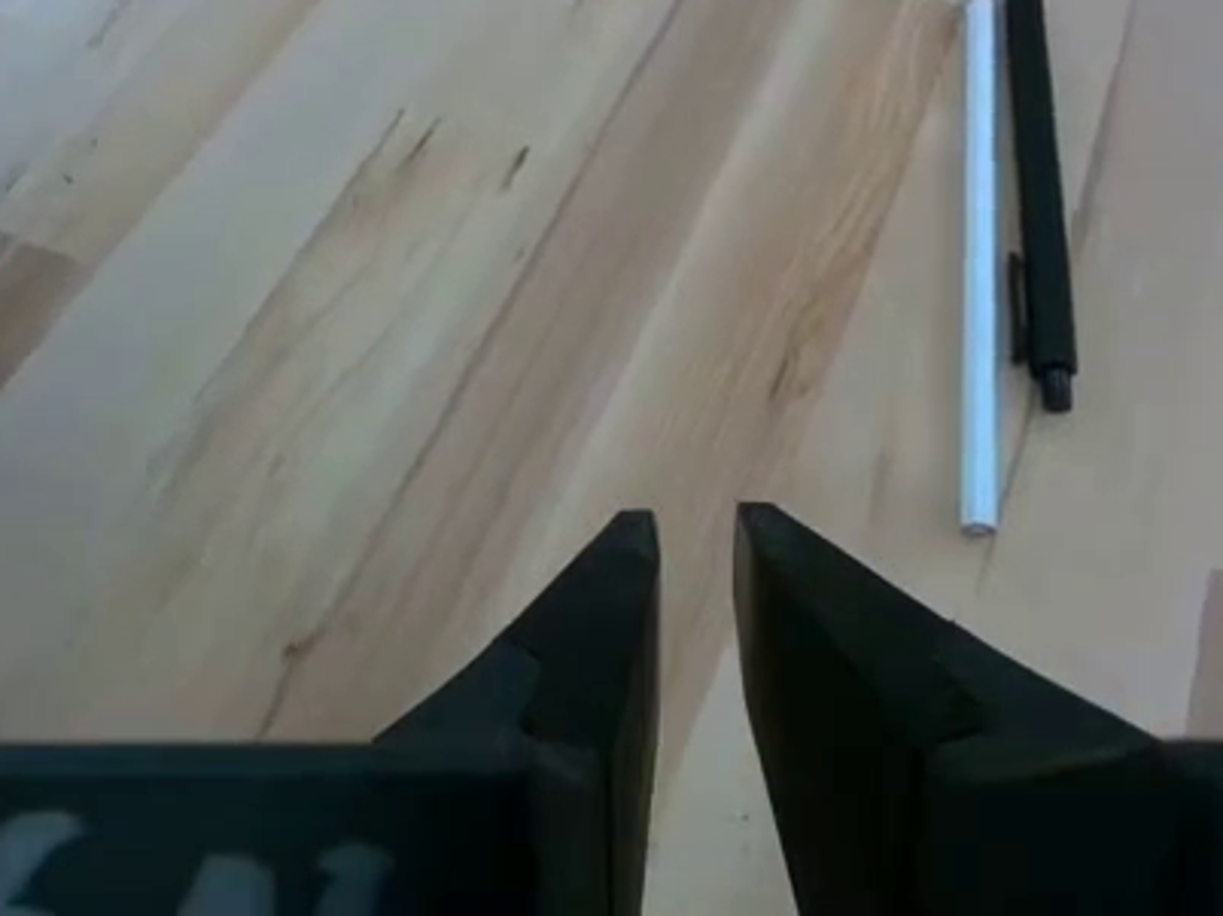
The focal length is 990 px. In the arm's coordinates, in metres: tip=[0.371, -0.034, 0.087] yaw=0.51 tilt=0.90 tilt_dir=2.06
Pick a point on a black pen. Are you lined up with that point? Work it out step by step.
Black pen: at (1038, 266)
Spot straight below the gripper: (644, 733)
Offset right in the picture ≈ 0.096 m
Offset up in the picture ≈ 0.104 m
Picture right, in the arm's axes = (cos(yaw), sin(yaw)) = (cos(0.51), sin(0.51)) = (0.873, 0.488)
Picture up, in the arm's axes = (-sin(yaw), cos(yaw)) = (-0.488, 0.873)
Move = offset right × picture right + offset up × picture up = 0.096 × (0.873, 0.488) + 0.104 × (-0.488, 0.873) = (0.033, 0.138) m
Target = tip + move = (0.371, -0.034) + (0.033, 0.138) = (0.404, 0.104) m
Length of the move = √(0.033² + 0.138²) = 0.142 m
Lined up (within 0.02 m)? 0.142 ≥ 0.02, so no
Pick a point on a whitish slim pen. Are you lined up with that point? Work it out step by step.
Whitish slim pen: at (978, 31)
Spot straight below the gripper: (644, 733)
Offset right in the picture ≈ 0.098 m
Offset up in the picture ≈ 0.187 m
Picture right, in the arm's axes = (cos(yaw), sin(yaw)) = (cos(0.51), sin(0.51)) = (0.873, 0.488)
Picture up, in the arm's axes = (-sin(yaw), cos(yaw)) = (-0.488, 0.873)
Move = offset right × picture right + offset up × picture up = 0.098 × (0.873, 0.488) + 0.187 × (-0.488, 0.873) = (-0.006, 0.211) m
Target = tip + move = (0.371, -0.034) + (-0.006, 0.211) = (0.365, 0.177) m
Length of the move = √((-0.006)² + 0.211²) = 0.211 m
Lined up (within 0.02 m)? 0.211 ≥ 0.02, so no
